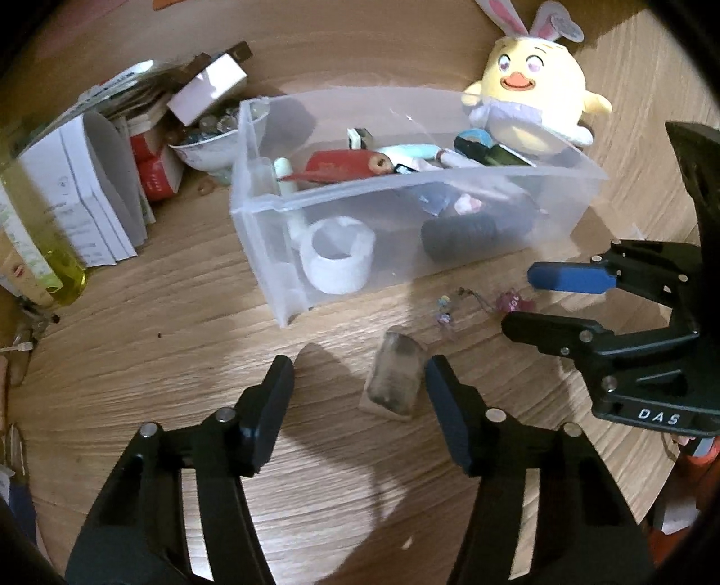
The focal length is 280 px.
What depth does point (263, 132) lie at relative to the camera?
0.638 ft

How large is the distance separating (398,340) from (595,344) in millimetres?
93

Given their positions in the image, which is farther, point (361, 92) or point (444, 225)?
point (361, 92)

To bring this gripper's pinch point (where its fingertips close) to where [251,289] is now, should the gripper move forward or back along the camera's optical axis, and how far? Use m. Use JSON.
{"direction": "forward", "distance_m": 0.029}

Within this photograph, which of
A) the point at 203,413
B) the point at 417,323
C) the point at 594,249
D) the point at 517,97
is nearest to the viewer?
the point at 203,413

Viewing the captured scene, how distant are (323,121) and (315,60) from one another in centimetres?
12.8

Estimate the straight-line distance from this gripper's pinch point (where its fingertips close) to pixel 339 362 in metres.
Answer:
0.011

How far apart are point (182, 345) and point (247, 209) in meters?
0.103

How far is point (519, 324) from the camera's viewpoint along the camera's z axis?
0.124 metres

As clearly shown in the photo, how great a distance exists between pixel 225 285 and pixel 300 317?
0.187 ft

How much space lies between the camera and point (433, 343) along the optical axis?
14.1 centimetres

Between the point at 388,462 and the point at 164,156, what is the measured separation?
28.3cm

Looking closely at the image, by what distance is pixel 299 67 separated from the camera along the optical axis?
237 mm

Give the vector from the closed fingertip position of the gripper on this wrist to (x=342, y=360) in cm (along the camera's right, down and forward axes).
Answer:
(-0.8, 0.0, 0.4)

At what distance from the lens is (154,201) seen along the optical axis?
20.1 cm

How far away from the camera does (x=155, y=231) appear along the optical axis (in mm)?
194

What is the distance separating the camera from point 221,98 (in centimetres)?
18.5

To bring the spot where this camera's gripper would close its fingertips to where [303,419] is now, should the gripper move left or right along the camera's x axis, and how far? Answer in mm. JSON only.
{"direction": "left", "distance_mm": 26}

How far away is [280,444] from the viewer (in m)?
0.108

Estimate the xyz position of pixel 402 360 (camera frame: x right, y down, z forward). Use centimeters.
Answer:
(2.0, 3.2, 12.3)

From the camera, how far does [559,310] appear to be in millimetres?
153

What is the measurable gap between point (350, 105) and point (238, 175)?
16.1 centimetres

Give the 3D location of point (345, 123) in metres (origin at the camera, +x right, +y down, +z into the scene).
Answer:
(-0.012, -0.148, 0.212)

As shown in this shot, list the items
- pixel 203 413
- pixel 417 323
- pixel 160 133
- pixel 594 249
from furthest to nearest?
pixel 594 249, pixel 160 133, pixel 417 323, pixel 203 413

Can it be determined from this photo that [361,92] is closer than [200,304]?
No

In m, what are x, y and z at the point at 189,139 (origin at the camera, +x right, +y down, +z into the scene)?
(-0.150, -0.134, 0.182)

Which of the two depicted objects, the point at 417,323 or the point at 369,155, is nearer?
the point at 417,323
